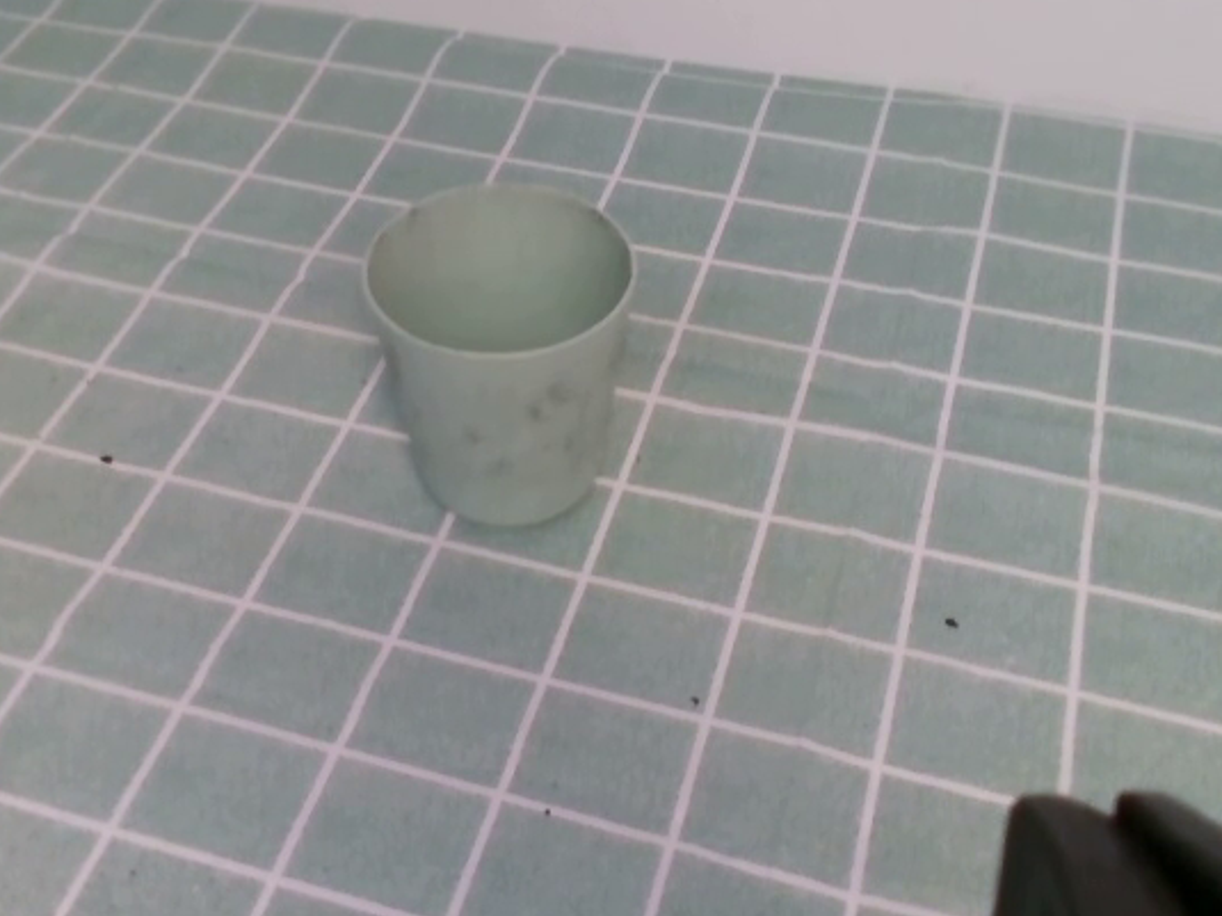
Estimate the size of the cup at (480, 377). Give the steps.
Real size: about 10.3 cm
Endpoints: (457, 515), (514, 187)
Apparent size = sqrt((514 - 457)^2 + (515 - 187)^2) = 333 px
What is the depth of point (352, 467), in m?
0.462
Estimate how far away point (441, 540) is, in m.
0.441
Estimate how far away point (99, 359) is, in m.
0.498
